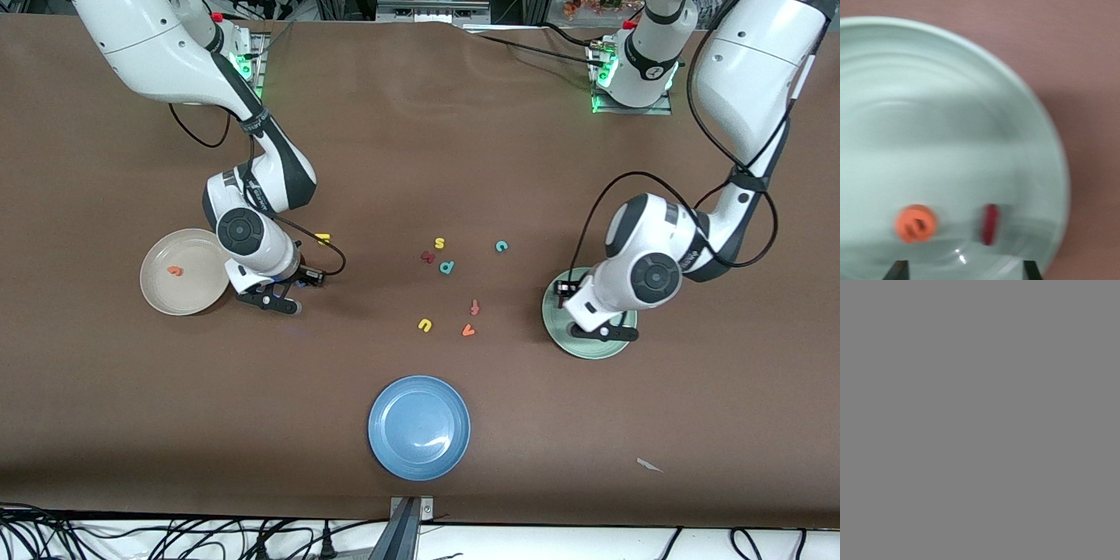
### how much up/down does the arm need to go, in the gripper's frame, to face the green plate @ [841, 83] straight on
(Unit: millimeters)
110 mm up

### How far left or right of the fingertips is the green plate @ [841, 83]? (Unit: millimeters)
65 mm to the left

